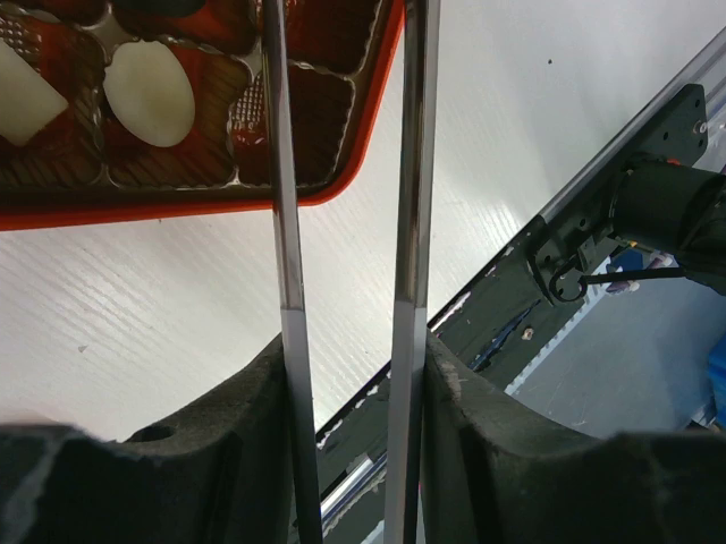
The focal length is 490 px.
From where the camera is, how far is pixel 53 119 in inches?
6.00

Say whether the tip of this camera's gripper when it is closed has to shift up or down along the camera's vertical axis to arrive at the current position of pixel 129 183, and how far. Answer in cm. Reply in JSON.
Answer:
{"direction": "up", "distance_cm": 4.8}

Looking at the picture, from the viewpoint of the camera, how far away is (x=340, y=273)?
0.937ft

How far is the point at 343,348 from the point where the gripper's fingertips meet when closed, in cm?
16.2

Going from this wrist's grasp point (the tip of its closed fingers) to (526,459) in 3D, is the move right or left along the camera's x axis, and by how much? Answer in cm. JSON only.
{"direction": "right", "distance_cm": 1.9}

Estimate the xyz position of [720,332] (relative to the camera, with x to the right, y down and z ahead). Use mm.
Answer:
(450, 76, 610)

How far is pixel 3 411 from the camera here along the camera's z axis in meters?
0.219

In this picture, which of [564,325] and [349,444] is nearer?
[349,444]

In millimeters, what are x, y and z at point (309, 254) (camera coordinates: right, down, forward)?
(-30, -10, 270)

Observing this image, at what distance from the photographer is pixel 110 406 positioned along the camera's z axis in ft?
0.801

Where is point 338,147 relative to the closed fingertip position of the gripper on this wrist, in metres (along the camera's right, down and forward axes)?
(-0.007, -0.067, 0.040)

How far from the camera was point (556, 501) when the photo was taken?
0.048 metres

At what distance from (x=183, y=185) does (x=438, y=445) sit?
0.121 m

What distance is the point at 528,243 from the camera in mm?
359

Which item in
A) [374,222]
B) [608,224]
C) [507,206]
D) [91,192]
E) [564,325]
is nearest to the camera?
[91,192]

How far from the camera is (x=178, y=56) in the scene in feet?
0.566

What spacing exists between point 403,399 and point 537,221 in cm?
28.2

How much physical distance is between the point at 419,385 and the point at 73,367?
0.191 metres

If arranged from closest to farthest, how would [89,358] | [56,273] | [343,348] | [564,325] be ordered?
[56,273], [89,358], [343,348], [564,325]

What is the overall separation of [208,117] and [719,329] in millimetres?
671

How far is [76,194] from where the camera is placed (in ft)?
0.478

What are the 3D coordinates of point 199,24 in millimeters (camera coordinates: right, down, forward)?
(-58, -88, 173)

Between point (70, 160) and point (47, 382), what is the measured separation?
125 millimetres

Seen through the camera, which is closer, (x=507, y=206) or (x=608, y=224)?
(x=507, y=206)

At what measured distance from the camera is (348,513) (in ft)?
1.207

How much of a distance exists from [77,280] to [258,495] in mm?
171

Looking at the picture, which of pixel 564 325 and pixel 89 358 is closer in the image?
pixel 89 358
